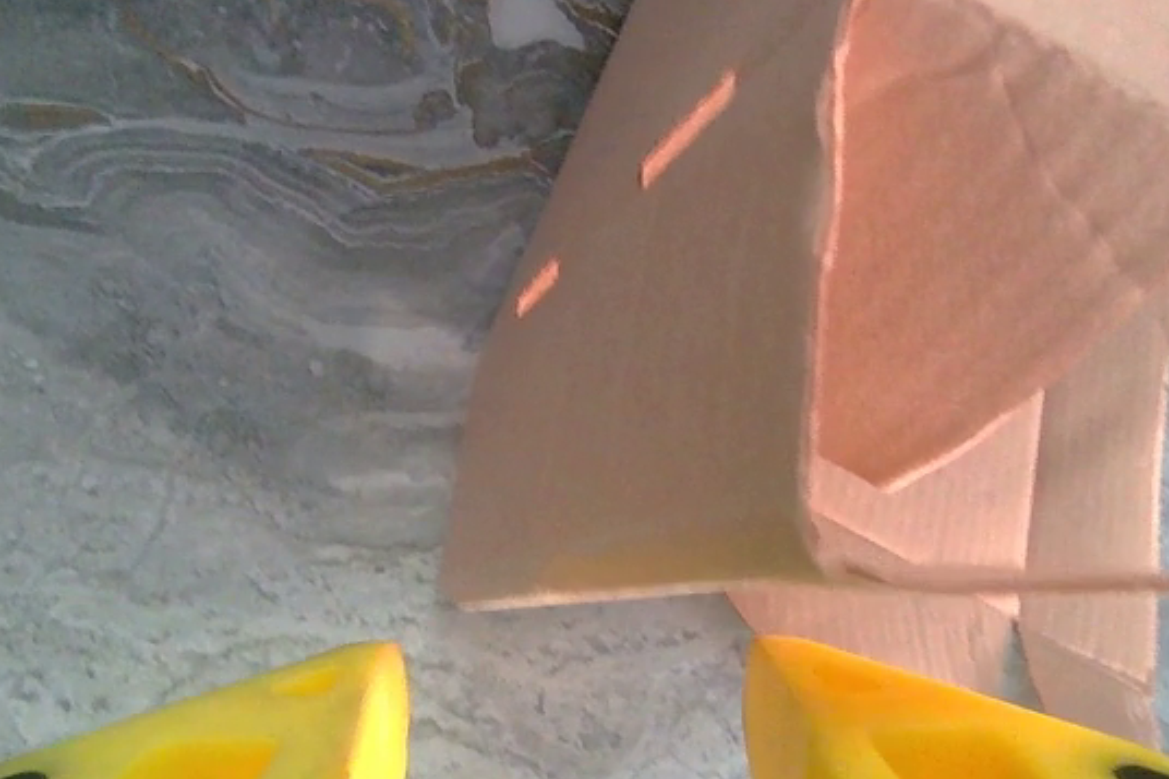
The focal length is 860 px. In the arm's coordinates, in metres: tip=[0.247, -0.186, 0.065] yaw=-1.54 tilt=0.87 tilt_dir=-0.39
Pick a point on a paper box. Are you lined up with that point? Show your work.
Paper box: at (1021, 64)
Where the gripper would land if it went straight down: (430, 676)
Gap right in the picture ~ 0.012 m
Gap up in the picture ~ 0.047 m
Picture right, in the arm's axes = (cos(yaw), sin(yaw)) = (cos(-1.54), sin(-1.54)) = (0.031, -1.000)
Picture up, in the arm's axes = (-sin(yaw), cos(yaw)) = (1.000, 0.031)
Move = gap right * picture right + gap up * picture up = 0.012 * (0.031, -1.000) + 0.047 * (1.000, 0.031) = (0.047, -0.011) m
New position = tip + move = (0.247, -0.186) + (0.047, -0.011) = (0.294, -0.197) m
Length of the move = sqrt(0.047**2 + (-0.011)**2) = 0.048 m
Lined up (within 0.02 m)? 0.048 >= 0.02, so no
